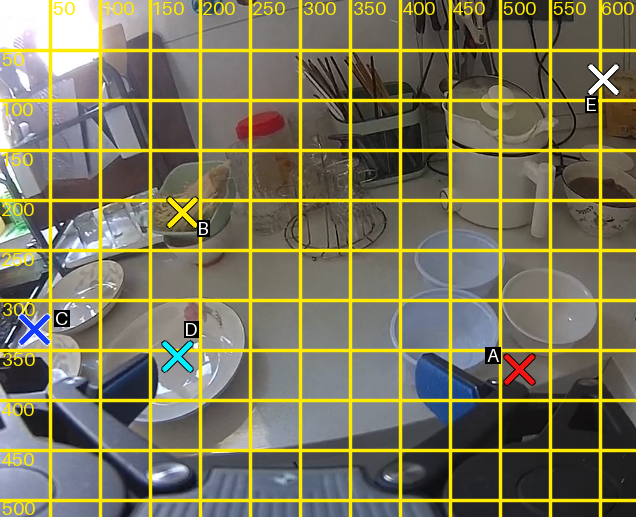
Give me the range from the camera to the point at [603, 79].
approximately 75.6cm

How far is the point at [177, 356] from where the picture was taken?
approximately 49.0cm

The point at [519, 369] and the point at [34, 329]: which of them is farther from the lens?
the point at [34, 329]

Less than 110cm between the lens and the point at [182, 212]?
yes

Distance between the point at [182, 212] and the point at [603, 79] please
approximately 103.6cm

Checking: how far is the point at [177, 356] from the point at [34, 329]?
approximately 35.0cm

